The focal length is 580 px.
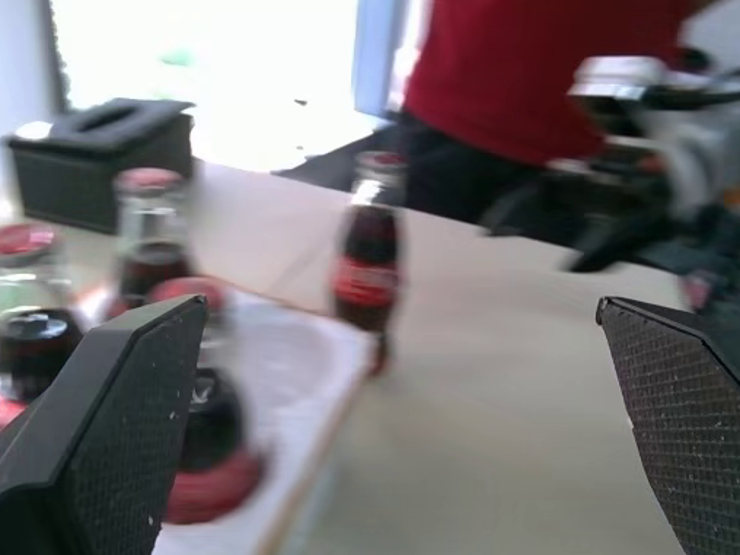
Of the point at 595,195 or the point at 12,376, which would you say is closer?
the point at 12,376

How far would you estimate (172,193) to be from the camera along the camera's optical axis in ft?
0.992

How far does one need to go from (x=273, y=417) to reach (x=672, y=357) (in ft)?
0.740

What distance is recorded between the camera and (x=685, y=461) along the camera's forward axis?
7.9 cm

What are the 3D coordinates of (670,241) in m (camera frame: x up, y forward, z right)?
(0.022, 0.341, 0.176)

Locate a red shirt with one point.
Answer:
[541,22]

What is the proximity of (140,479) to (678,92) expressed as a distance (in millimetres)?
359

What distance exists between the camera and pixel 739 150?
345mm

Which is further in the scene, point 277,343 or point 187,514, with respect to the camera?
point 277,343

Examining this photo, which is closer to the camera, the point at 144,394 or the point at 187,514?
the point at 144,394

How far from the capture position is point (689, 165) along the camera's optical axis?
1.114 ft

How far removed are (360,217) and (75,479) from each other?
0.352 m

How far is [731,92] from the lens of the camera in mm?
327

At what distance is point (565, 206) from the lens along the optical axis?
38.6 cm

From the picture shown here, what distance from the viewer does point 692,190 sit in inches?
13.38

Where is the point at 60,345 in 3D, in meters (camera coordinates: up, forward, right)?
(-0.030, 0.251, -0.138)

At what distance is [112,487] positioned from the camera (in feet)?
0.212
